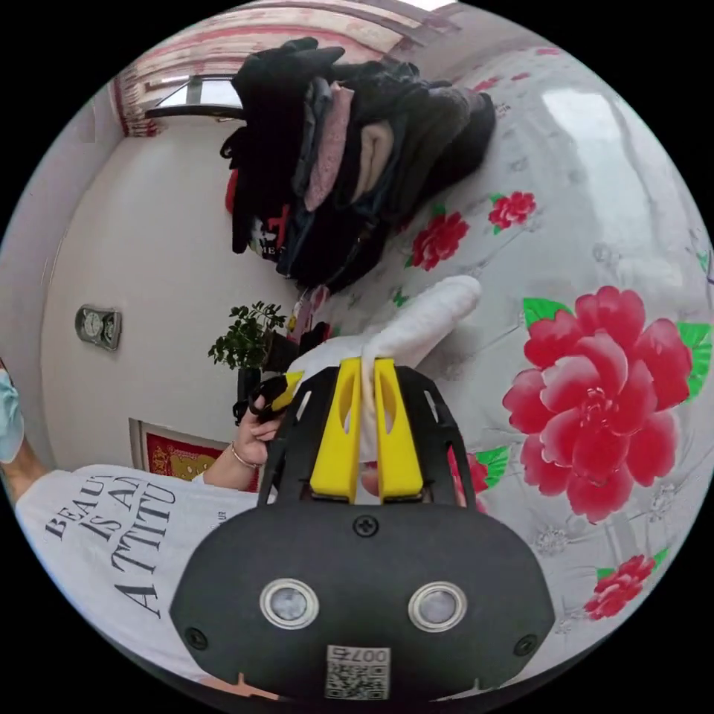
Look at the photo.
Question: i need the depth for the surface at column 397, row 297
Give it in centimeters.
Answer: It's 39.7 centimeters away.

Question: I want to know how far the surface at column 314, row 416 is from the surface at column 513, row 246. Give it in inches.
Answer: Roughly 11.4 inches.

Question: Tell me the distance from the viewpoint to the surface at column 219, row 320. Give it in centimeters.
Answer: It's 119.3 centimeters away.

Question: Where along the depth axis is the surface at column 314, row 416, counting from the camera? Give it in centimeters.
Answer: Roughly 8.2 centimeters from the viewpoint.

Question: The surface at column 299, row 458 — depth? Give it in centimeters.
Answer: Roughly 6.7 centimeters.

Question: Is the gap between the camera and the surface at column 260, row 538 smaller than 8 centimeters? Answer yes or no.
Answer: Yes

